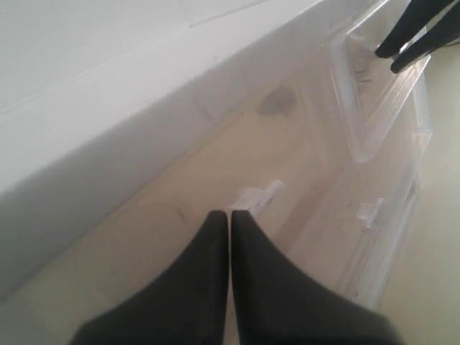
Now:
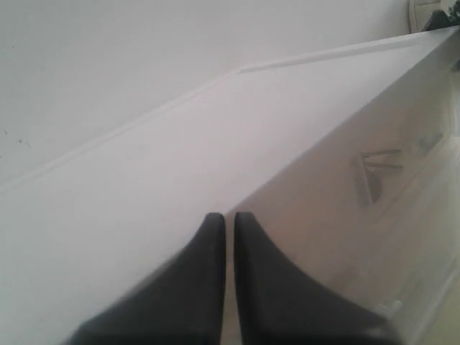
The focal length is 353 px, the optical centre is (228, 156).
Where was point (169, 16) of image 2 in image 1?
out of view
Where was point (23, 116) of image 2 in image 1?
out of view
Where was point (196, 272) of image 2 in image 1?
on the gripper
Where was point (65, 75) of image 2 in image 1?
out of view
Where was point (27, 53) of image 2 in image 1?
out of view
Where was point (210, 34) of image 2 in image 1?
out of view
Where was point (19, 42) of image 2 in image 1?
out of view
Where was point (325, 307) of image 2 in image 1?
on the gripper
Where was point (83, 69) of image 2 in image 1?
out of view
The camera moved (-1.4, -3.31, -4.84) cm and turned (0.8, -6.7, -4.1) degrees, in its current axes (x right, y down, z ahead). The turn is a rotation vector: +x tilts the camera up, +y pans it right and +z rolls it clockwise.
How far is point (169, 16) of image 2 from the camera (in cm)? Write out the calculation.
Same point in image 1: out of view, so can't triangulate
Estimated depth ≈ 37.6 cm
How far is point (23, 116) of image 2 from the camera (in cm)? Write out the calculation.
Same point in image 1: out of view, so can't triangulate
Estimated depth ≈ 29.1 cm
